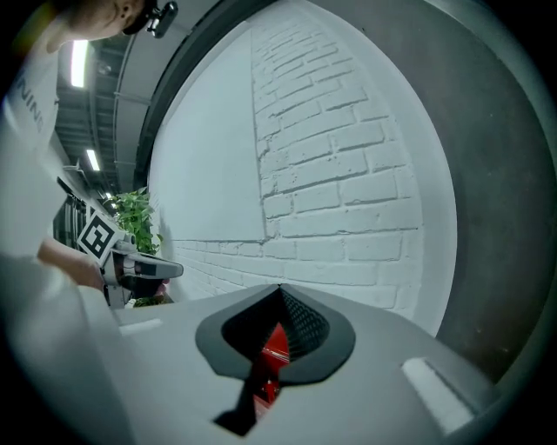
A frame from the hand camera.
point 380,173 camera distance = 0.223 metres
point 300,160 observed depth = 0.317 metres
3D distance between point 300,160 and point 341,111 = 0.162 metres
point 341,111 depth from viewpoint = 0.248 metres
point 194,270 range from camera = 0.731 metres
